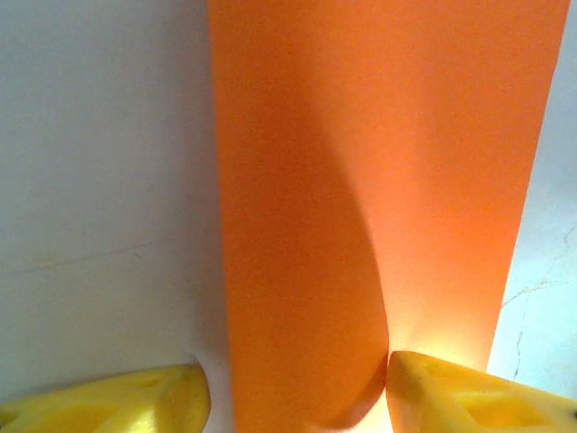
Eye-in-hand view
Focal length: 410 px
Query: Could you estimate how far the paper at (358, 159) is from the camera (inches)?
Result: 3.4in.
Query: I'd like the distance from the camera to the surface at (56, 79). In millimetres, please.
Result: 59mm.
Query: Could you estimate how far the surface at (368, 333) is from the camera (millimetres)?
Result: 103mm.
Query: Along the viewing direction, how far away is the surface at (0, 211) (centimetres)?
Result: 6.2cm.
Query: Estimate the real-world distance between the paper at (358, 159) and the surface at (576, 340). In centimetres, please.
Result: 12.7cm.
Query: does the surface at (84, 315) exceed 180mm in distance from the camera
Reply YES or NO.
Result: NO.
